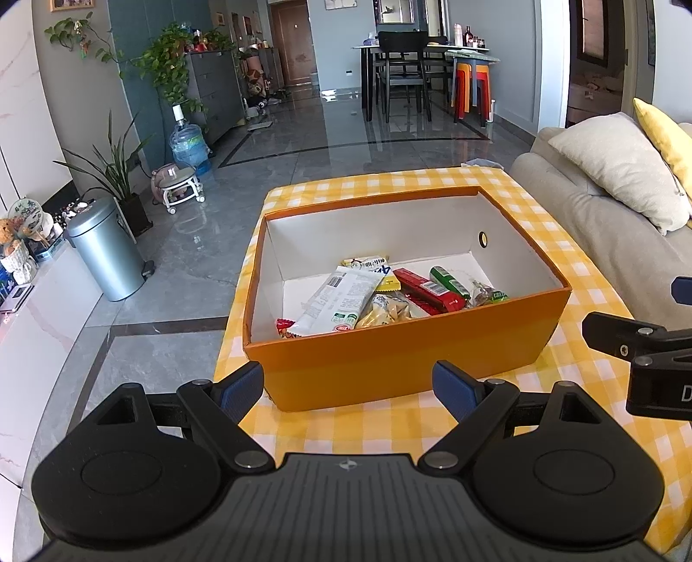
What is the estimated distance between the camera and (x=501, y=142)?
2087 mm

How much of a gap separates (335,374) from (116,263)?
1224 millimetres

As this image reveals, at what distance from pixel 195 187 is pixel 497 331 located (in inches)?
73.89

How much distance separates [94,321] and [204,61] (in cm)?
232.8

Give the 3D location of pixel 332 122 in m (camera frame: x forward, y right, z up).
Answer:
(2.754, -0.152, 1.569)

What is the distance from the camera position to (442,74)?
2.748 meters

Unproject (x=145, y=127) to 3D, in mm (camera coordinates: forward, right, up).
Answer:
(1784, -1475, 1181)

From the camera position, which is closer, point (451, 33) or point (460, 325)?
point (460, 325)

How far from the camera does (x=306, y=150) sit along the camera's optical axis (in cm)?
217.6

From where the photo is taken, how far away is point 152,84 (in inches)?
68.49

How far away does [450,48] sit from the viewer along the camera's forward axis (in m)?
2.244

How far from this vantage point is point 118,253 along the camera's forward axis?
104.8 centimetres

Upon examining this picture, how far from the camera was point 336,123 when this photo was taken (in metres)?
2.746

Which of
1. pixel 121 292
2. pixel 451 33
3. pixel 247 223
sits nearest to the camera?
pixel 121 292

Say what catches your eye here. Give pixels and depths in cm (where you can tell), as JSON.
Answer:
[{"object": "cream cushion", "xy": [623, 169]}, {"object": "long white packet", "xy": [337, 298], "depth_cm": 35.2}, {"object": "metal bin", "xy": [106, 251], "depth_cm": 100.2}, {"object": "orange box", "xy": [389, 359], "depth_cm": 26.6}, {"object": "red bar", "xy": [426, 290], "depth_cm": 36.8}, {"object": "yellow checked tablecloth", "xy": [389, 428], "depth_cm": 28.9}]

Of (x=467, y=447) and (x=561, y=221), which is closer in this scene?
(x=467, y=447)

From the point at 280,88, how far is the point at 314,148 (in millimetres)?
3509

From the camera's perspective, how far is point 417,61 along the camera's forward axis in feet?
7.781
